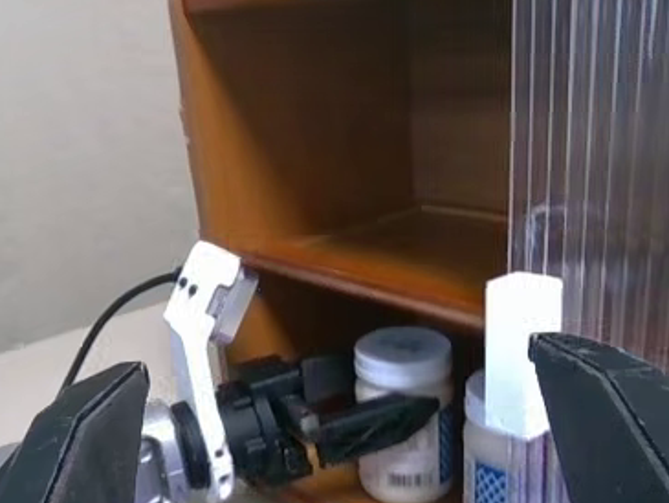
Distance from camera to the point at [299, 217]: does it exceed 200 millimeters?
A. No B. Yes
B.
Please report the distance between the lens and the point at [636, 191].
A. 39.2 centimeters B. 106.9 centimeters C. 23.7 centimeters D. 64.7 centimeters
C.
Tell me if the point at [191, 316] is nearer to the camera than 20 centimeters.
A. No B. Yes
A.
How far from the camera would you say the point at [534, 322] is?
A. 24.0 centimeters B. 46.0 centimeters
A.
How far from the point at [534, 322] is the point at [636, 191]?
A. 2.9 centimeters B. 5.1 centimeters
B.
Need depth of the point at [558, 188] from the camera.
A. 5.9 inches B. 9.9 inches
B.
